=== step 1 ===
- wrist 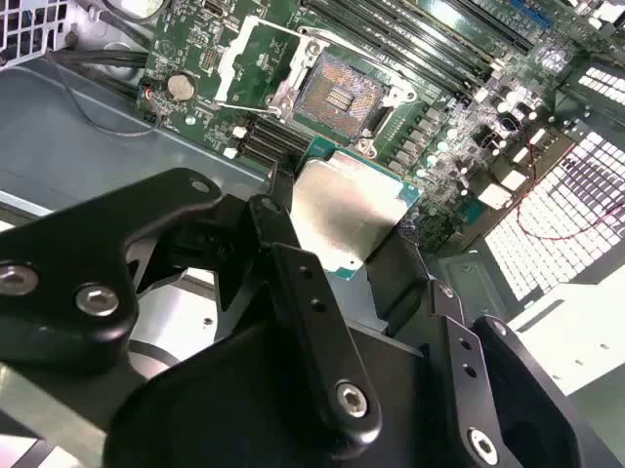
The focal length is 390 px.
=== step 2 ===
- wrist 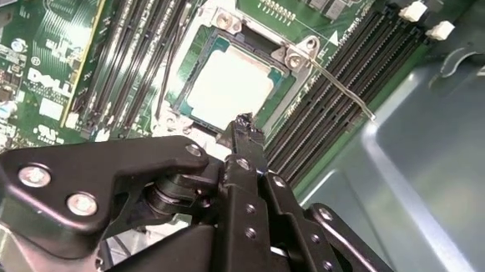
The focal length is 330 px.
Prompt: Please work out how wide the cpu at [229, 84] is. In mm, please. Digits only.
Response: 42

